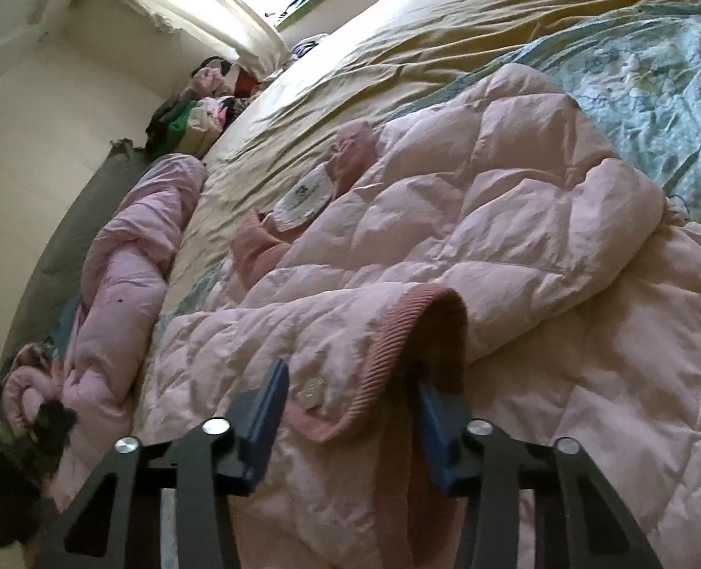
What's the range from the camera to the snap button near <311, 392> (millimetres)? No need to be exact. Just the number. -> 130
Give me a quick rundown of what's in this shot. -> Two dark gripper fingers are over a pale pink quilted jacket with darker ribbed trim, lying on a bed with rumpled bedding and a pile of clothes in the background.
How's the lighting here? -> Dim overall, with bright light at the top.
